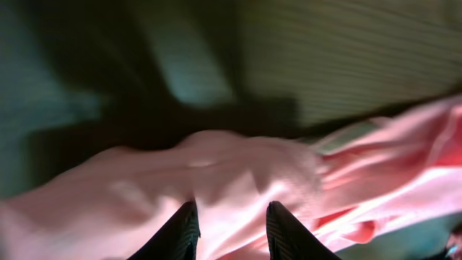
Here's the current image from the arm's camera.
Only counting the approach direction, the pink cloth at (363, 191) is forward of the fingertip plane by 2.4 in.
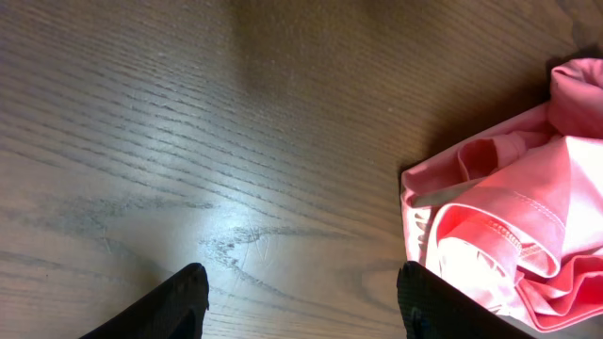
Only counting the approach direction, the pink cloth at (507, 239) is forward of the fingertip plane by 2.0 in.
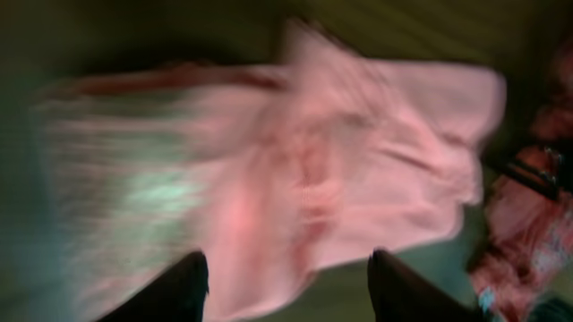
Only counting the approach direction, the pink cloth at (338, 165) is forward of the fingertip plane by 6.8 in.
